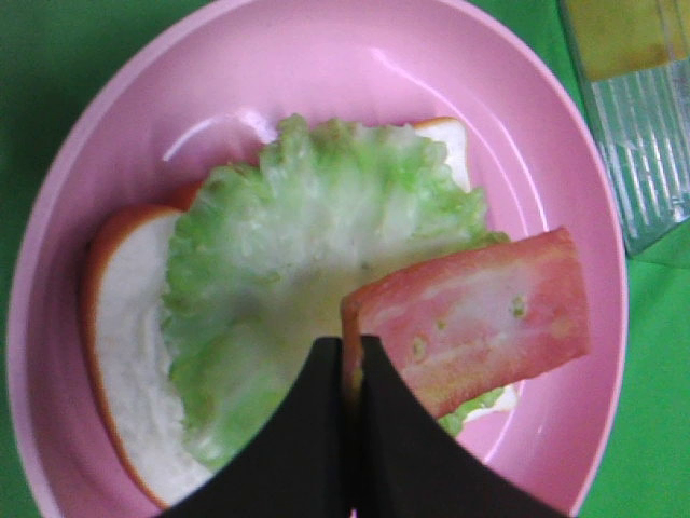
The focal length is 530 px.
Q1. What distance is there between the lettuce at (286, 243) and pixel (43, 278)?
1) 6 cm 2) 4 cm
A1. 1)

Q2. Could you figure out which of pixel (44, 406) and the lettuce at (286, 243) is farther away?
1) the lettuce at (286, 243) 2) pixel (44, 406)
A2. 1)

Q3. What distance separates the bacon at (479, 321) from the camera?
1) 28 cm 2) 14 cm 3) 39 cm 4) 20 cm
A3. 2)

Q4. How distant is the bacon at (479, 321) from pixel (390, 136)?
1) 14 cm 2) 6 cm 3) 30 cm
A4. 2)

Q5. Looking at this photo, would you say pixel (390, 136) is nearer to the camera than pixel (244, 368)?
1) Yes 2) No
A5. 2)

